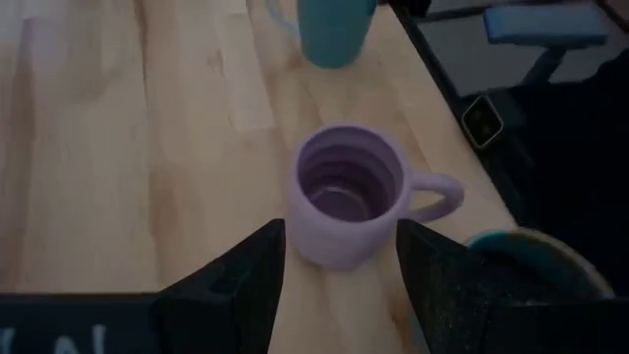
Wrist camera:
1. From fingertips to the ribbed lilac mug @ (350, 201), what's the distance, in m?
0.186
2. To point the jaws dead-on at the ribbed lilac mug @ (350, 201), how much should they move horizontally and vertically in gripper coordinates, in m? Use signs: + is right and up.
[0.020, -0.063]
